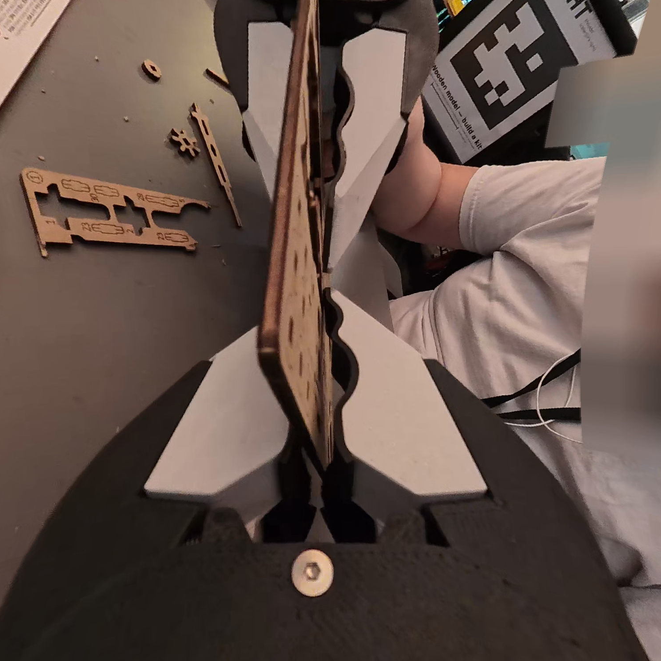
Say the depth of the spot at pixel [546, 49].
Answer:
I'd say 23.4 inches.
Say the depth of the spot at pixel [408, 254].
Answer:
I'd say 43.1 inches.
Say the depth of the spot at pixel [553, 469].
Answer:
I'd say 11.9 inches.
Say the depth of the spot at pixel [148, 552].
Answer:
I'd say 2.2 inches.
Say the depth of the spot at pixel [150, 258].
Answer:
I'd say 6.2 inches.
Say the depth of the spot at pixel [539, 63].
Answer:
I'd say 23.9 inches.
